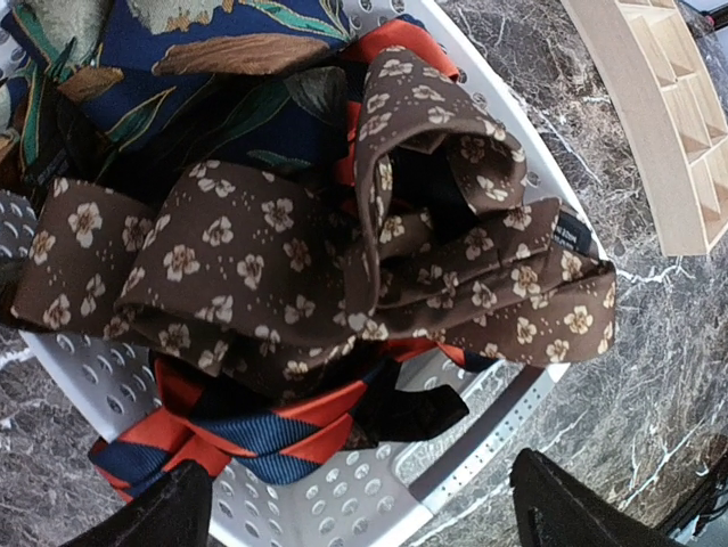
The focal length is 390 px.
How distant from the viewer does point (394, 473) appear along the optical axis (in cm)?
16.3

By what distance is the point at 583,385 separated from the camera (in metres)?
0.272

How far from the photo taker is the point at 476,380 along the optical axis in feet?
0.605

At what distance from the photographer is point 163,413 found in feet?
0.411

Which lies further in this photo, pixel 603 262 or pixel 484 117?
pixel 603 262

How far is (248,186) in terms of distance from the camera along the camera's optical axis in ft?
0.403

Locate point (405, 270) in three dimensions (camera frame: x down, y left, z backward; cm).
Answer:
(-0.1, -1.6, -15.6)

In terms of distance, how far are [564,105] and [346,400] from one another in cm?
27.9

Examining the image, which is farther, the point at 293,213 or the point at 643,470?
the point at 643,470

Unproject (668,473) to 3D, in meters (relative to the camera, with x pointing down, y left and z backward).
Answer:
(0.237, -0.365, -0.326)

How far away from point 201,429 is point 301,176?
0.321 ft

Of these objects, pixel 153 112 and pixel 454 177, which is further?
pixel 454 177

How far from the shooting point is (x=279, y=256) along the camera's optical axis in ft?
0.386

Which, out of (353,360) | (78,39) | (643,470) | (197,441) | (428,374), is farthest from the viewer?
(643,470)

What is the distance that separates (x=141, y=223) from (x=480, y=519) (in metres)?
0.290

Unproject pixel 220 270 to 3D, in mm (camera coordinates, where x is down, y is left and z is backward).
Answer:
(-1, 40, -105)

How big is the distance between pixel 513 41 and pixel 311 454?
12.16 inches

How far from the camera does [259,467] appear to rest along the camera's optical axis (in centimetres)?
12.6

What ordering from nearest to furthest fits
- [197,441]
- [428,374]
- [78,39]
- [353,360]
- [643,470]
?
[78,39] < [197,441] < [353,360] < [428,374] < [643,470]

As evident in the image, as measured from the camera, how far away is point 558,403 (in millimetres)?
264

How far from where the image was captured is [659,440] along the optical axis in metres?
0.313

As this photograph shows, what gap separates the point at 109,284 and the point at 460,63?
0.162m

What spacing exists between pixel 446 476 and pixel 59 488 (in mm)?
230
